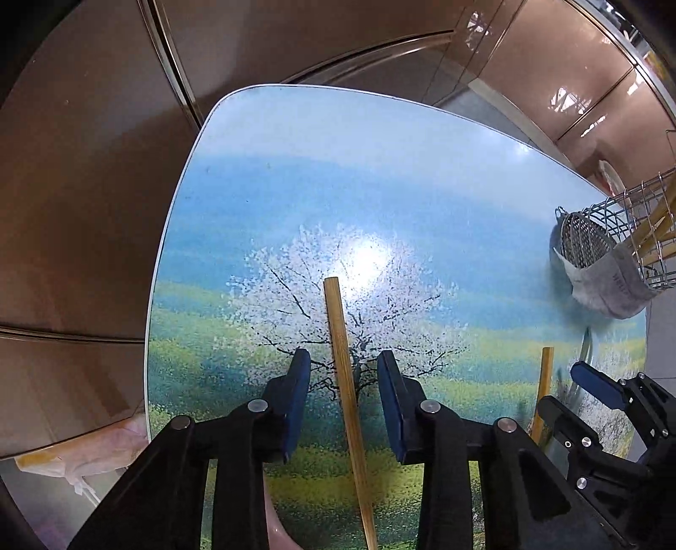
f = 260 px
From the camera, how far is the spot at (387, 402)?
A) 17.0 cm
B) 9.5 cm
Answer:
B) 9.5 cm
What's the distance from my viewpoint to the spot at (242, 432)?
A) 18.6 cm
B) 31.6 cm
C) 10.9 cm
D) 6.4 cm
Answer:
D) 6.4 cm
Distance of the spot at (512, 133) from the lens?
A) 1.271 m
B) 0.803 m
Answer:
B) 0.803 m
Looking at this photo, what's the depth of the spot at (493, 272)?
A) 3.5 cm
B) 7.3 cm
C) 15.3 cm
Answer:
C) 15.3 cm
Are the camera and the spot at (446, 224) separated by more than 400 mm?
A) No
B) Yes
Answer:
A) No
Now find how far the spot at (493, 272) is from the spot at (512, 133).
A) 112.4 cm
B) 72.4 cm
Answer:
A) 112.4 cm
